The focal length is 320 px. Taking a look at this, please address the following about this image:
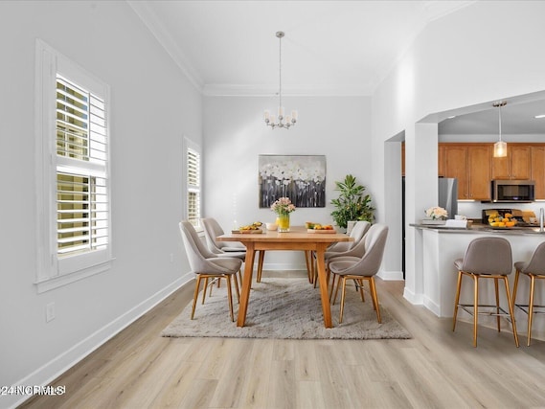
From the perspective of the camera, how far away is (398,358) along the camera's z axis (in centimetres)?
236

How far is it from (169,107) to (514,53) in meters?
3.75

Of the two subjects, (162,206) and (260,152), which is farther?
(260,152)

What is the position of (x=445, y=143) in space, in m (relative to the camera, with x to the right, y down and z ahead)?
(3.24, -1.15, 5.92)

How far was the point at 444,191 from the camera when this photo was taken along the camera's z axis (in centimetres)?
476

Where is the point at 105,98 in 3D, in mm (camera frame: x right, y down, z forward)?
(-1388, -888, 2754)

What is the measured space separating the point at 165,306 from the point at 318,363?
6.81 feet

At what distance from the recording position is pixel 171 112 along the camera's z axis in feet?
14.1

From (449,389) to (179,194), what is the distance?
3784 millimetres

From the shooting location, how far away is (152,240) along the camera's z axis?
3698 millimetres

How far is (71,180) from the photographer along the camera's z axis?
2449 millimetres

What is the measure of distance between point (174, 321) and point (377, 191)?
3.72m

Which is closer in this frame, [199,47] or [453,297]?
[453,297]

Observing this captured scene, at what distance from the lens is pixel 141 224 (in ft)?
11.2

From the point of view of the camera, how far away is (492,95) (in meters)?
2.93

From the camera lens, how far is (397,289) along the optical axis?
4.40 meters

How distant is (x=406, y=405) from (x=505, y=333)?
1669 millimetres

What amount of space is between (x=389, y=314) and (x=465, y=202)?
4.06 meters

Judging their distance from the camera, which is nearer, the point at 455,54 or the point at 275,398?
the point at 275,398

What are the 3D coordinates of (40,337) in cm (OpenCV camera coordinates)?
(-141, 81, 203)

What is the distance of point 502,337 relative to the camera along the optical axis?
8.98 ft

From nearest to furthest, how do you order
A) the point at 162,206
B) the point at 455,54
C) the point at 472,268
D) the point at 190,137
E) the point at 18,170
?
the point at 18,170
the point at 472,268
the point at 455,54
the point at 162,206
the point at 190,137

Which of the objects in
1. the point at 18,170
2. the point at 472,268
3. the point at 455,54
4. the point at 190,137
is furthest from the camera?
the point at 190,137
